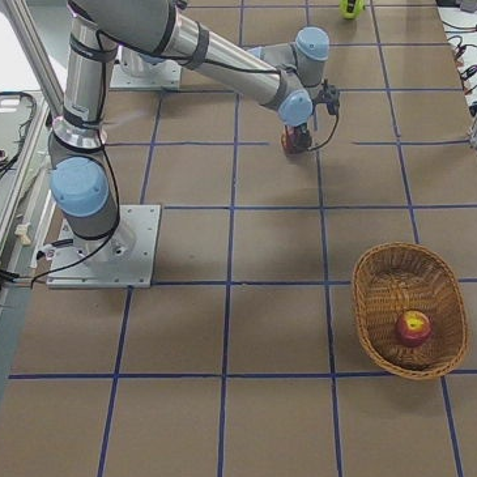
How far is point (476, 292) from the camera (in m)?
1.161
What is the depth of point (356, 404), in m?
1.028
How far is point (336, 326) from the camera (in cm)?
112.1
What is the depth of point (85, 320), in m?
1.131
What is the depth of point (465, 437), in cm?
99.2
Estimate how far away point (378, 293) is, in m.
1.144
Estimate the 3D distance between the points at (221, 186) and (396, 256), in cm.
52.0
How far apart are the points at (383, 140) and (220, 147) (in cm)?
48.1
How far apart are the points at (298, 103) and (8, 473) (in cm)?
95.4
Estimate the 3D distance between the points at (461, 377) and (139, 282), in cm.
78.1
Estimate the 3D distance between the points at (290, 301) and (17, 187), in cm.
173.1
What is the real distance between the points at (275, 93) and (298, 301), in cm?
45.9
